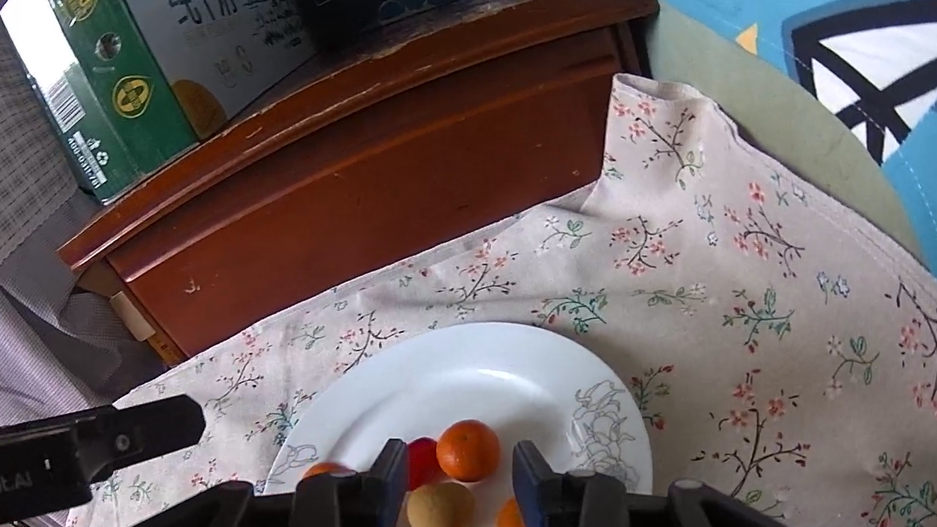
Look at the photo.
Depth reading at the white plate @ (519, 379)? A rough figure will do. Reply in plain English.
From where the picture was taken, the white plate @ (519, 379) is about 26 cm away.
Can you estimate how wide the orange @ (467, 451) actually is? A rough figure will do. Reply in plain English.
Edge to edge, the orange @ (467, 451) spans 3 cm.
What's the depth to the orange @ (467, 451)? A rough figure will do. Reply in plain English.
The distance between the lens and the orange @ (467, 451) is 22 cm.
